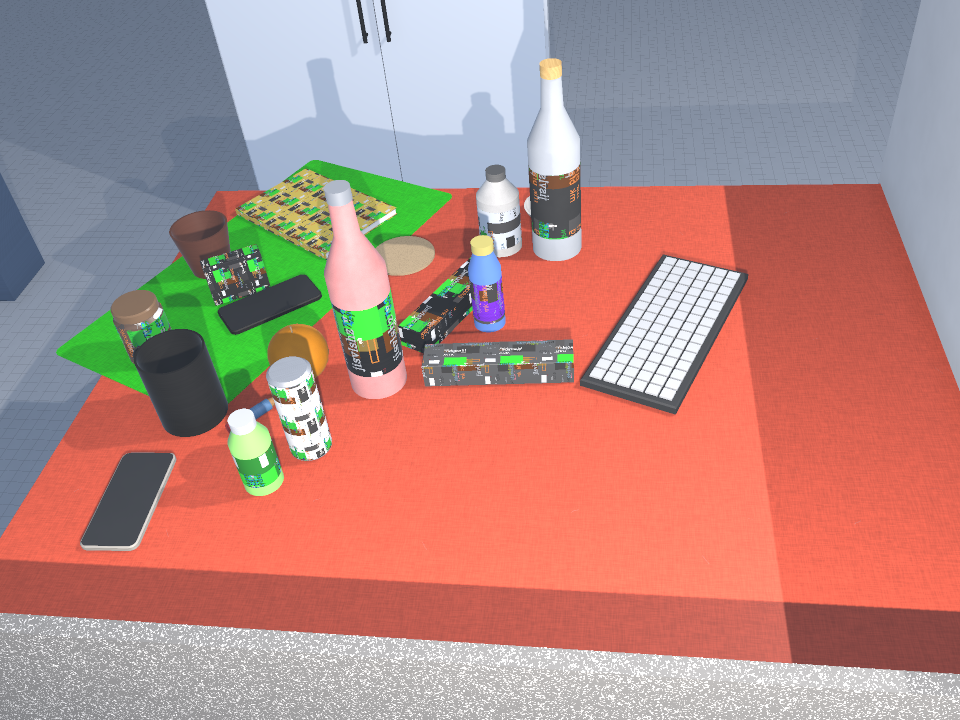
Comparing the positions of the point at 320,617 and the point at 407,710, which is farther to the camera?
the point at 320,617

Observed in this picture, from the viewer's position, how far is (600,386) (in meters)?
1.167

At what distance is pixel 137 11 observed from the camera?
4.343 m

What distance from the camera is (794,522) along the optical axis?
99.9 centimetres

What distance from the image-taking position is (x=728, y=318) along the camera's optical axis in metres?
1.263

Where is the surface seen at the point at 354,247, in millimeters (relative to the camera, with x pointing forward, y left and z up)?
(1066, 147, 132)

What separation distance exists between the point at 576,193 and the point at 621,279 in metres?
0.143

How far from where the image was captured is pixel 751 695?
762 mm

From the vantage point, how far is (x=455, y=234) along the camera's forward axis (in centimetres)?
147.6

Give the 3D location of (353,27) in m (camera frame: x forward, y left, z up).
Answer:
(2.298, 0.320, 0.842)

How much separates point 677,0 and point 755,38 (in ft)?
1.654

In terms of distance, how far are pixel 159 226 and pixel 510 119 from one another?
1.197 m

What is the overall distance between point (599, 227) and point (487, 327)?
0.303m

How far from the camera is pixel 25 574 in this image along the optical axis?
103.7cm

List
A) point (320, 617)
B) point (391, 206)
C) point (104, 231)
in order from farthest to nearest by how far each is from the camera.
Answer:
point (104, 231) > point (391, 206) > point (320, 617)

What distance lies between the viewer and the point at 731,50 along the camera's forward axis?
3461 mm

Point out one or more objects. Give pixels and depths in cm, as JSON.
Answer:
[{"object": "phone", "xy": [128, 502], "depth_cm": 109.4}, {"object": "book", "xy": [308, 212], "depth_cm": 154.0}]

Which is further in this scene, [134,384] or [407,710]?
[134,384]
